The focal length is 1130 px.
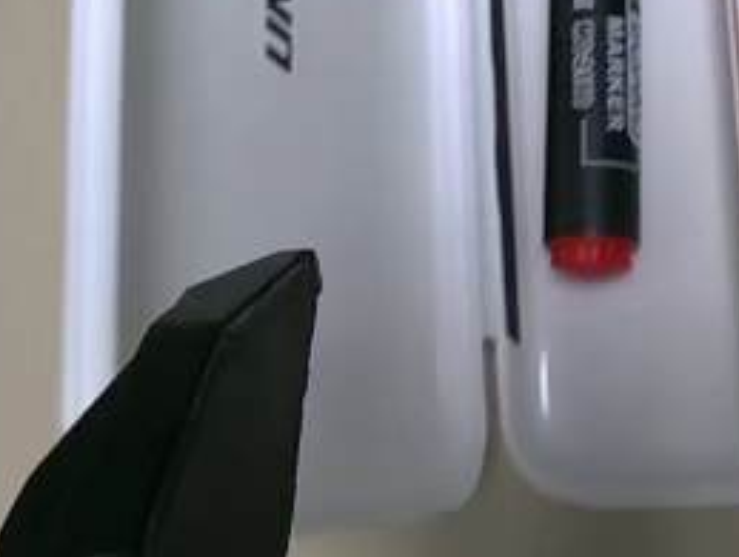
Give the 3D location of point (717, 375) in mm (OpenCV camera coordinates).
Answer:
(63, 18, 200)

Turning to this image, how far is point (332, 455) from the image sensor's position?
17.7 cm

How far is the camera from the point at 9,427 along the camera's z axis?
257 millimetres

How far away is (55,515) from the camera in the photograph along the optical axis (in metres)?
0.087

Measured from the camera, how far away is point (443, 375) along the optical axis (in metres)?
0.205

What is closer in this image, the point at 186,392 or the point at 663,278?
the point at 186,392

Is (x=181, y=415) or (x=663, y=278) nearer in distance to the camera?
(x=181, y=415)

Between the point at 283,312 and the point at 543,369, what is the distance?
10.4 centimetres

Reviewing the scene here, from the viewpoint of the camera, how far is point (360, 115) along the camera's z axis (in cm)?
19.9

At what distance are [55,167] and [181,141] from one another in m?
0.111

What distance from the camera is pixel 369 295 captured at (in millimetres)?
193

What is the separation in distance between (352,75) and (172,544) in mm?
124

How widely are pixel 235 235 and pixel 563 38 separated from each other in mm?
81

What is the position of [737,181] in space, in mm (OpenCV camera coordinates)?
(69, -18, 205)

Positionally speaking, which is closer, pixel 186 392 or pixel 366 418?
pixel 186 392

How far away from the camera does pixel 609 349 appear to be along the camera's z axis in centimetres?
20.8

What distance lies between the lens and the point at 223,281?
0.118 metres

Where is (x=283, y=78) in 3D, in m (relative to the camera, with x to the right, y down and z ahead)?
(-0.013, -0.032, 0.184)

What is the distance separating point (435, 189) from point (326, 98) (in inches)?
1.23

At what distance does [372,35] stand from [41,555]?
0.138m

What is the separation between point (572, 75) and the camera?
208 mm
